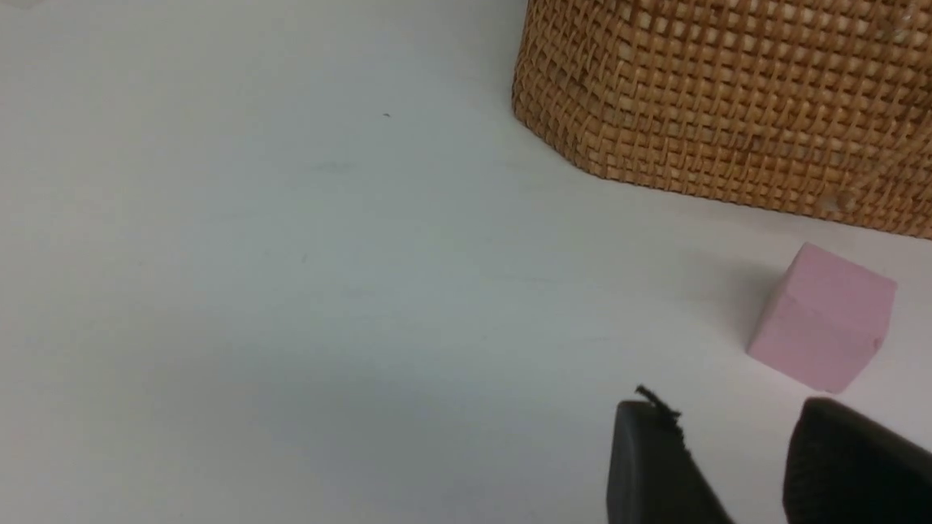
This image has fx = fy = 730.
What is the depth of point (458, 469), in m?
0.226
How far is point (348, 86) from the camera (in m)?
0.365
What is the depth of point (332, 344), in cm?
25.2
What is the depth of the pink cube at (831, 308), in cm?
26.6
